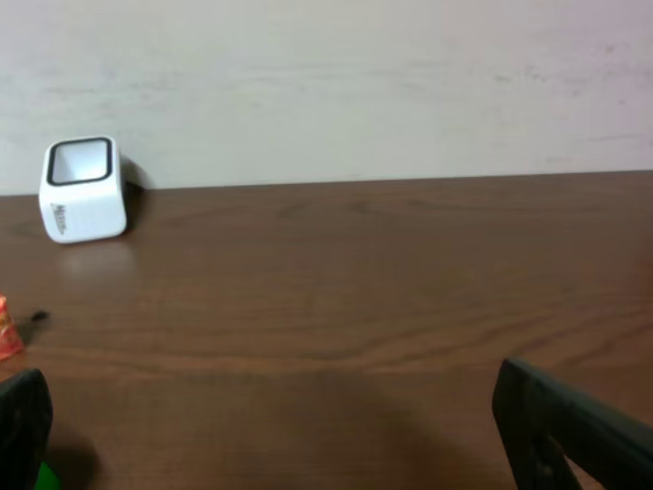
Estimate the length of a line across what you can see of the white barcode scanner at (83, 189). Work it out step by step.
Real span ≈ 8.7 cm
Edges: (39, 195), (123, 184)
Span in pixels = √((123 - 39)² + (195 - 184)²) = 85 px
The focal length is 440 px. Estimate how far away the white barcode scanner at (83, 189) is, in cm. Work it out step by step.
Distance from the camera = focal length · real span / span in pixels = 440 · 8.7 / 85 = 45.0 cm
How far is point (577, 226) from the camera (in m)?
0.46
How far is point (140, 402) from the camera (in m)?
0.30
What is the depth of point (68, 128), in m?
0.57
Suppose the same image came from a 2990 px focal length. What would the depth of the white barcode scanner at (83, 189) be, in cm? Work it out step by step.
Distance from the camera = focal length · real span / span in pixels = 2990 · 8.7 / 85 = 306.0 cm
